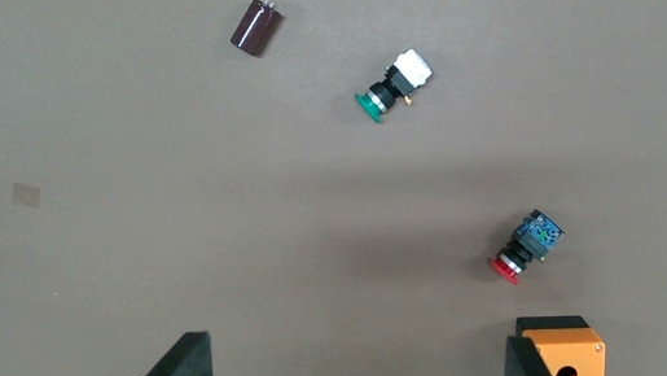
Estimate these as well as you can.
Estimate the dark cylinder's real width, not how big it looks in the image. Best guess: 3.5 centimetres.
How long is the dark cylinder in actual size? Best guess, 5.3 centimetres.
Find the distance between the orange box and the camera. Somewhere near 50.8 centimetres.
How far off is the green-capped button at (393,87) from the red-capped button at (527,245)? Somewhere around 21.6 centimetres.
